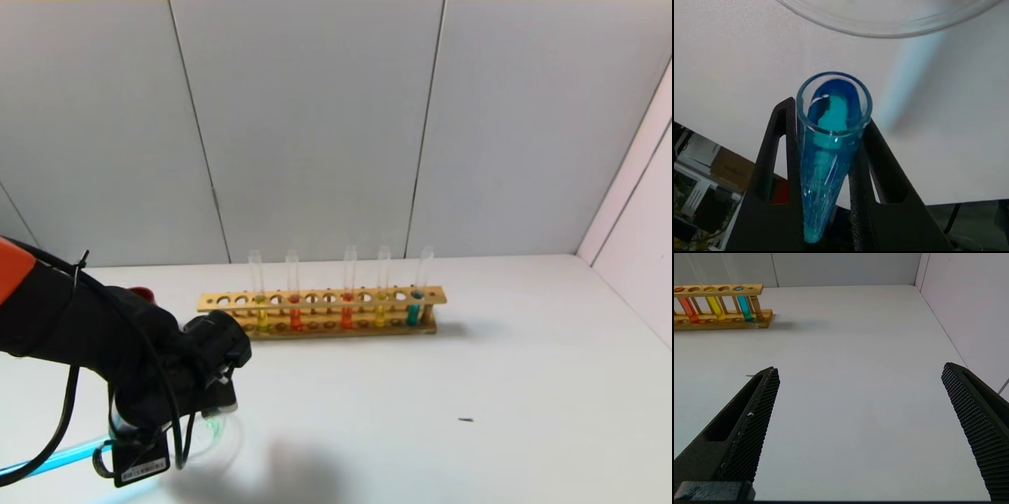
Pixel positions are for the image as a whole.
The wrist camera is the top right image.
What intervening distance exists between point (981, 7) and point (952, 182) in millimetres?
214

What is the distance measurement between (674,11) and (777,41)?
81 millimetres

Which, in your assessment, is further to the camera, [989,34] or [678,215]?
[678,215]

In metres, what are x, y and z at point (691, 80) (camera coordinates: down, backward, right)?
(-0.045, -0.285, -0.149)

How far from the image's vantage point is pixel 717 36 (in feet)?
0.677

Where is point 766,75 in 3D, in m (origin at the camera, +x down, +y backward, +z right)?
(-0.039, -0.229, -0.058)

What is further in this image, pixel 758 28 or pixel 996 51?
pixel 758 28

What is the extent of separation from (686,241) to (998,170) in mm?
2855

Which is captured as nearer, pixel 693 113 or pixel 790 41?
pixel 790 41

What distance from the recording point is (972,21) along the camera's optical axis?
13.8cm

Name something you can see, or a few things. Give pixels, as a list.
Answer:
- beaker [892,23]

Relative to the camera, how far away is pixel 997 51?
0.147 meters

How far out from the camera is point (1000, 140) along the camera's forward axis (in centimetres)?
20.3

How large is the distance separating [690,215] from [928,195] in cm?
274.9

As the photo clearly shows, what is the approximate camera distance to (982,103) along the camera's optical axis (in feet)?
0.589

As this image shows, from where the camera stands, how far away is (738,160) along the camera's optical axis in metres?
2.446

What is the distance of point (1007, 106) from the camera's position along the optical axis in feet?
0.577

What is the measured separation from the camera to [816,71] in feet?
0.673
